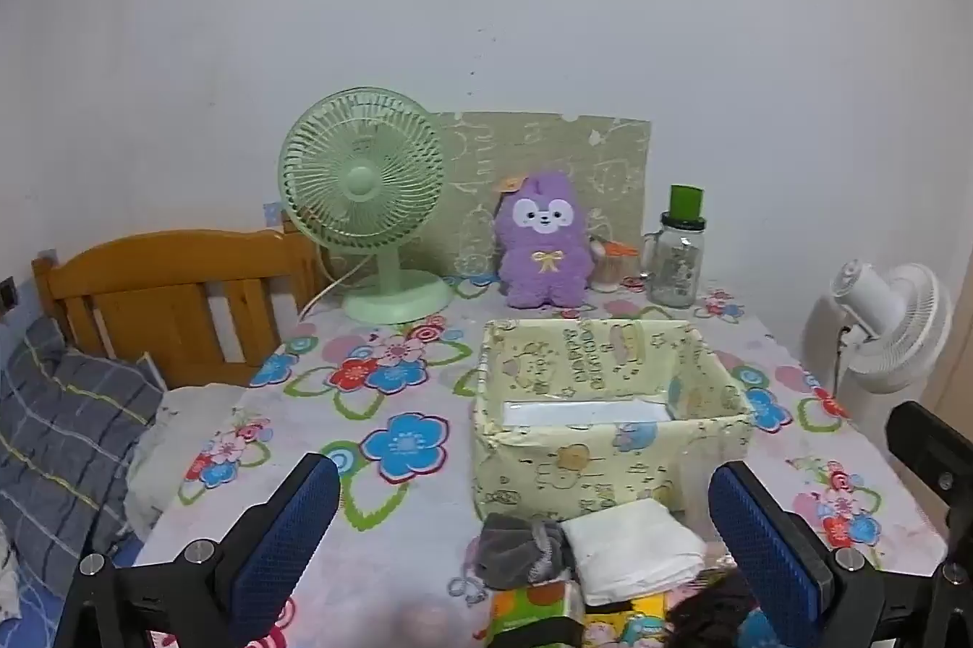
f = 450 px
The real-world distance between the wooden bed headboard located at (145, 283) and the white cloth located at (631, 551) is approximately 1.012 m.
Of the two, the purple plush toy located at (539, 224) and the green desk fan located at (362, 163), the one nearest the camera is the green desk fan.
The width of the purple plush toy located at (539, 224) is 0.129 m.
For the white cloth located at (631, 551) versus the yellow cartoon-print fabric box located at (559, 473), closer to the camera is the white cloth.
